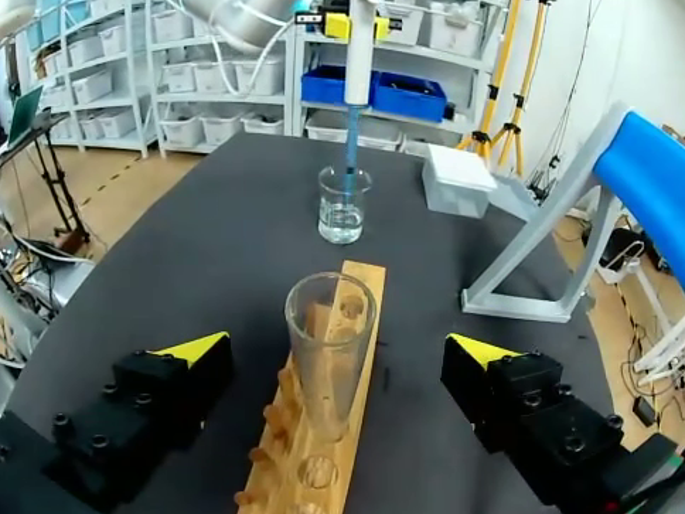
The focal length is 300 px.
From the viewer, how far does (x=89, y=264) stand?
816mm

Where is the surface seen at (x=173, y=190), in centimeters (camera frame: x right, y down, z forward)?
(-29.4, -11.1, 45.0)

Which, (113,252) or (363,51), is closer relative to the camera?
(363,51)

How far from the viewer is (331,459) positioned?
0.448 feet

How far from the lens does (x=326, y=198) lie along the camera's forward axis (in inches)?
13.81

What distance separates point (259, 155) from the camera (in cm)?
56.1

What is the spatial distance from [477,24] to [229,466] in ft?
6.059

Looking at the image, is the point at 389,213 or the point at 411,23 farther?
the point at 411,23

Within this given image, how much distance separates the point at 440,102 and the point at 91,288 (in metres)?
1.703

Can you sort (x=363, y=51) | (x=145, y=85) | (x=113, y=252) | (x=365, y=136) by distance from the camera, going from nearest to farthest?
1. (x=363, y=51)
2. (x=113, y=252)
3. (x=365, y=136)
4. (x=145, y=85)

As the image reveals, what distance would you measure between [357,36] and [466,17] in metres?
1.404

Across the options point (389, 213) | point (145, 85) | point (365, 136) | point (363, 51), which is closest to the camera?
point (363, 51)

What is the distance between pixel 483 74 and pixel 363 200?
1988 mm

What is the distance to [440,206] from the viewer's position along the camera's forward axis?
45.8cm

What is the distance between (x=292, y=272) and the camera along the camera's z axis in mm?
348

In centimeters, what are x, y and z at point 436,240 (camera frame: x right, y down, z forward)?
(13.5, -2.3, 41.3)

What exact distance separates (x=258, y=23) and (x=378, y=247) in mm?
418

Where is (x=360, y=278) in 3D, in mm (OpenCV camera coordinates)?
(14, 17, 236)

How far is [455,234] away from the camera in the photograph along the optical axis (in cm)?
42.7

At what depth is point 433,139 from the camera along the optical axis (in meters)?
2.009

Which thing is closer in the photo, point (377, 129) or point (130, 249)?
point (130, 249)

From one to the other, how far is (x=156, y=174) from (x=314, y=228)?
6.803 feet

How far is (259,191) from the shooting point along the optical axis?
0.465m
